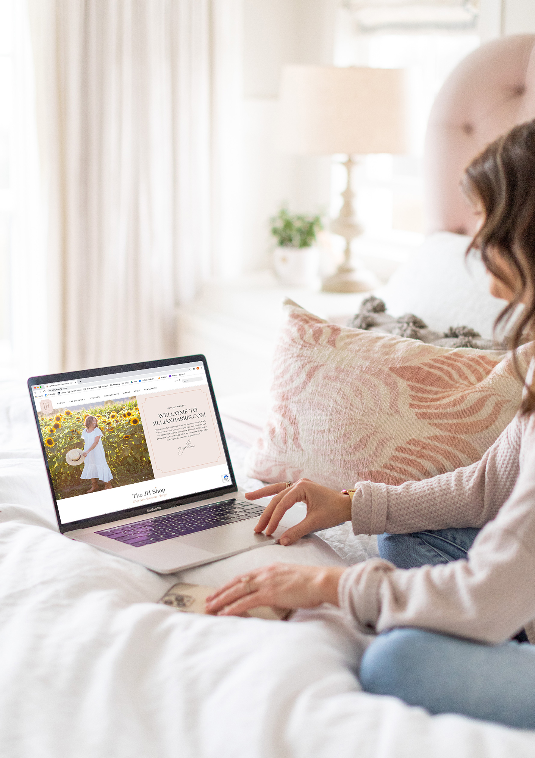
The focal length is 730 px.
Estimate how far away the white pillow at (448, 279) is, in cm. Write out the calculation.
Opposite edges: (384, 301), (505, 302)
Real span ≈ 27.3 cm
Span in pixels = √((505 − 384)² + (302 − 301)²) = 121 px
Depth = focal length × real span ÷ span in pixels = 730 × 27.3 ÷ 121 = 164.7 cm
